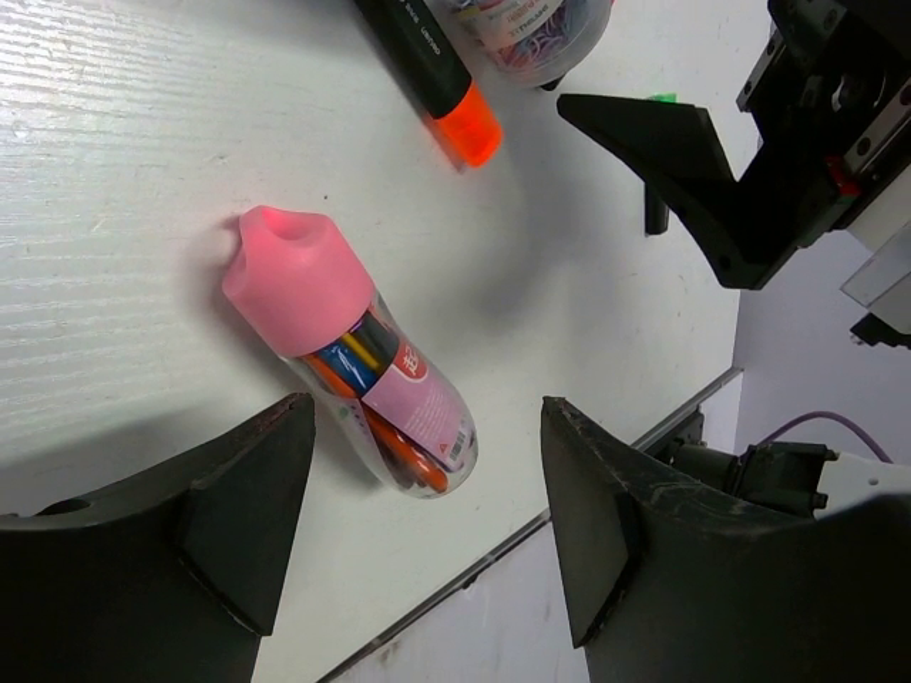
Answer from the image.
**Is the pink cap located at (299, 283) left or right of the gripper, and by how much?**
1.5 in to the left

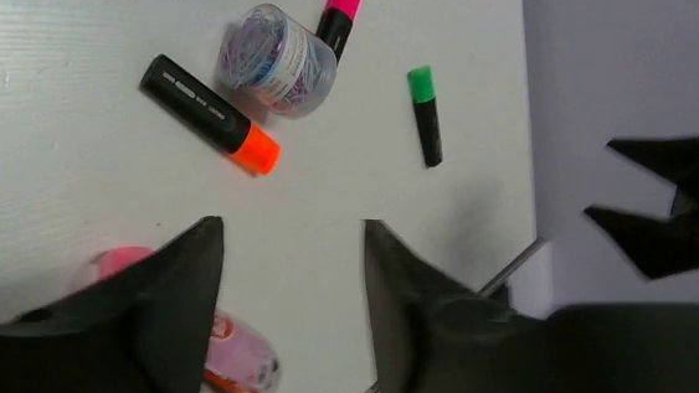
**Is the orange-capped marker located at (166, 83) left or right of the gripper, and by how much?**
3.1 in to the left

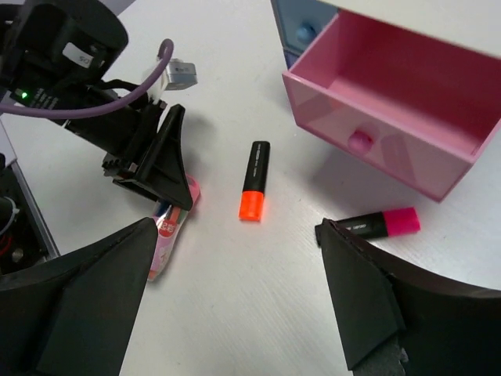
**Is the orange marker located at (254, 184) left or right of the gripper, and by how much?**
0.4 in to the right

